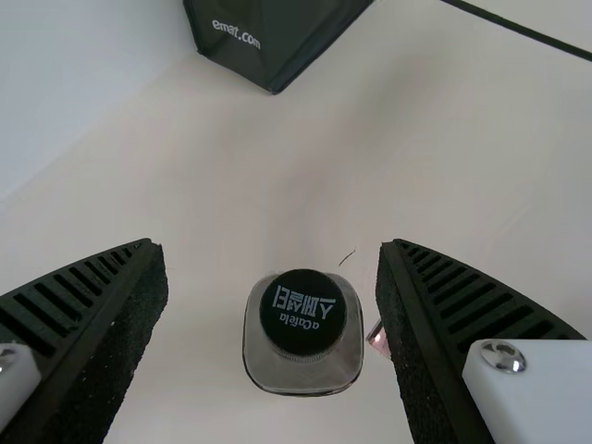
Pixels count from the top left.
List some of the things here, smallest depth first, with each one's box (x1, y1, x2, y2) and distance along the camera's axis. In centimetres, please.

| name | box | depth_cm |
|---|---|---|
| small shiny pink object | [366, 320, 391, 359] | 30.9 |
| black box | [184, 0, 371, 93] | 38.0 |

